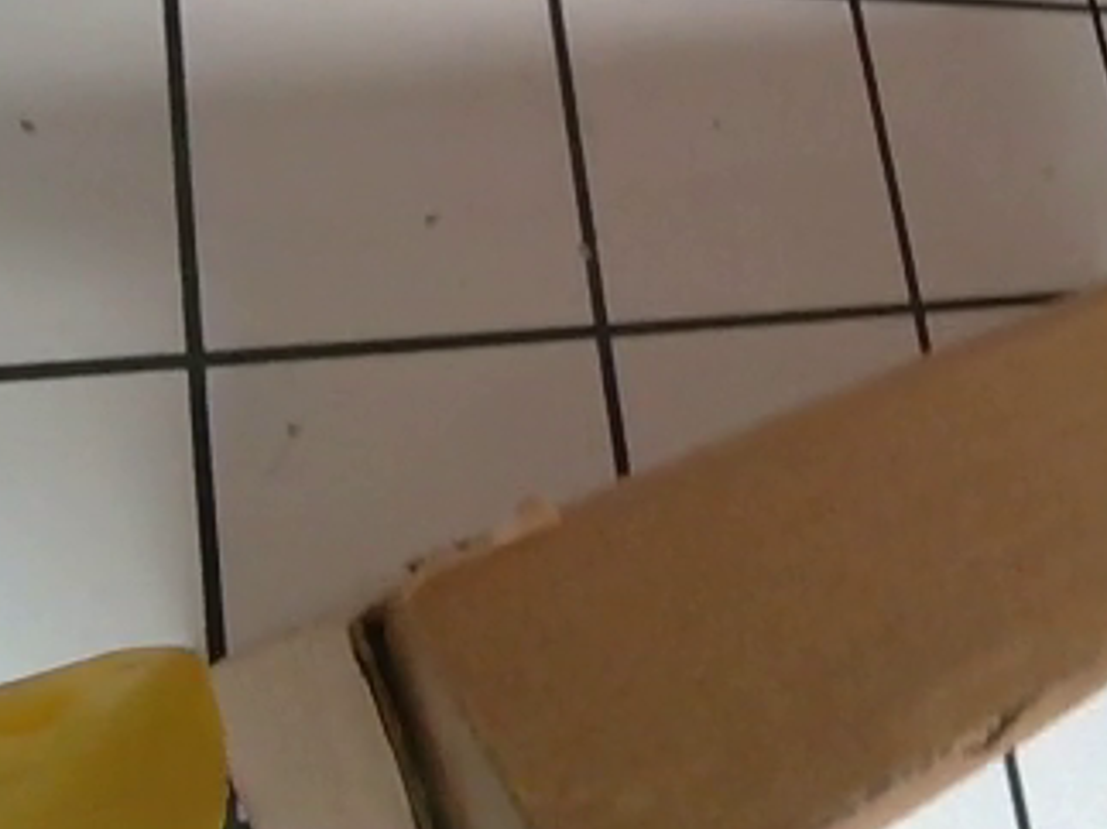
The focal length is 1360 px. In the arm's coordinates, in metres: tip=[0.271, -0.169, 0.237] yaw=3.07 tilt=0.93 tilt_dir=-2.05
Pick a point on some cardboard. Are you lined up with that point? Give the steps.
Cardboard: pixel (649, 703)
Where the gripper would land if it went straight down: (472, 723)
Offset right in the picture: about 0.018 m
Offset up in the picture: about 0.002 m
Picture right, in the arm's axes = (cos(yaw), sin(yaw)) = (cos(3.07), sin(3.07)) = (-0.997, 0.072)
Picture up, in the arm's axes = (-sin(yaw), cos(yaw)) = (-0.072, -0.997)
Move = offset right * picture right + offset up * picture up = 0.018 * (-0.997, 0.072) + 0.002 * (-0.072, -0.997) = (-0.018, -0.001) m
New position = tip + move = (0.271, -0.169) + (-0.018, -0.001) = (0.253, -0.170) m
Length of the move = sqrt((-0.018)^2 + (-0.001)^2) = 0.018 m
Lined up (within 0.02 m)? 0.018 < 0.02, so yes
